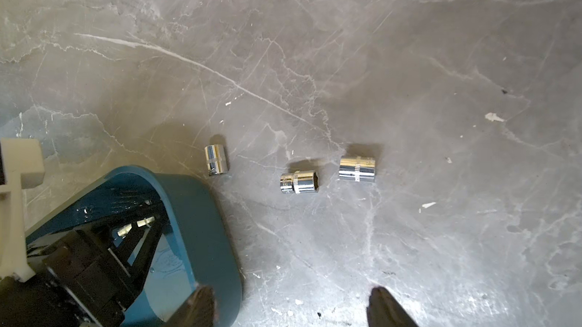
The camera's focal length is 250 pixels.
- Would a 20 centimetres advance along the gripper axis move the fingertips beyond the level of the chrome socket near <356, 166>? Answer in JSON.
- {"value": true}
- Looking through the camera, how would the knurled socket near <299, 181> have to move, left/right, up/down and forward/back, to end up at the chrome socket near <356, 166>? [centimetres] Positive means right and down and forward. Answer in JSON.
- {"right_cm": 4.1, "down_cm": -1.2, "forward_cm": -1.5}
